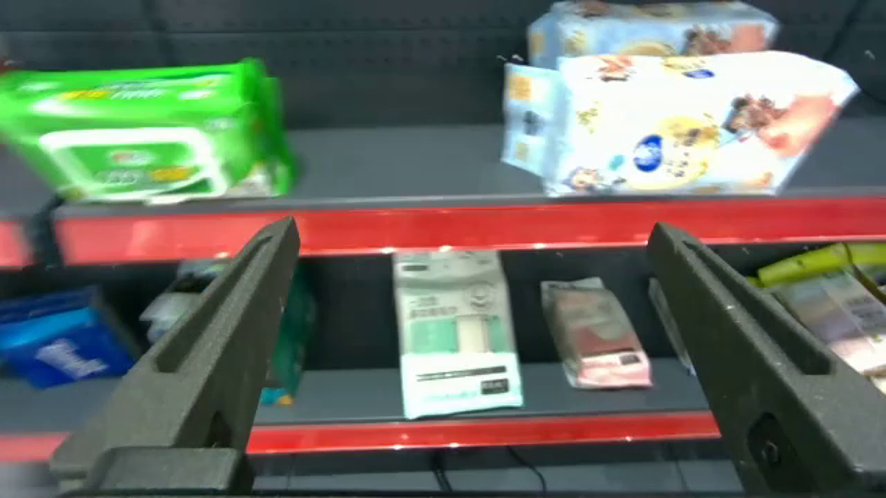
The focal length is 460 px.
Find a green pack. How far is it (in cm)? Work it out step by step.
Position in the image: (152, 136)
Edge pixels: (143, 69), (149, 201)
Size in pixels = sqrt((149 - 143)^2 + (201 - 69)^2) = 132 px
True size ≈ 10.4 cm
Distance from the camera = focal length * true size / size in pixels = 460 * 10.4 / 132 = 36.2 cm
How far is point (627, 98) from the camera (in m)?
0.341
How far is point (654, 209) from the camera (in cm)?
40.2
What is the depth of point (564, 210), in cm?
39.9
